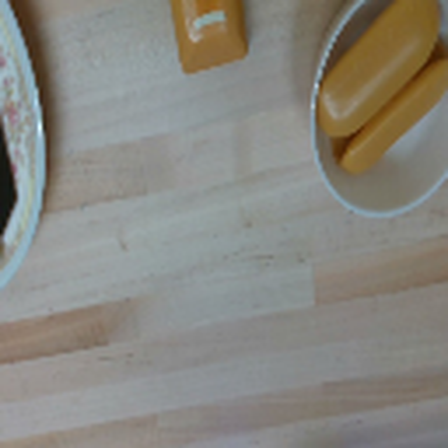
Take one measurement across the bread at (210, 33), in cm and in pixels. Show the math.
Actual size ~ 4.6 cm
Opposite edges: (175, 37), (244, 30)
Apparent size = sqrt((244 - 175)**2 + (37 - 30)**2) = 69 px
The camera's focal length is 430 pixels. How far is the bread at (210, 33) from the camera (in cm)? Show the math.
Depth = focal length * actual size / apparent size = 430 * 4.6 / 69 = 28.7 cm
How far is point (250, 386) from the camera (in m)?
0.420
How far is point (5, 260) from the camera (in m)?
0.345
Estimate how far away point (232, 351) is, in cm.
40.4
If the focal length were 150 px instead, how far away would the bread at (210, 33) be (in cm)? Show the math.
Depth = focal length * actual size / apparent size = 150 * 4.6 / 69 = 10.0 cm
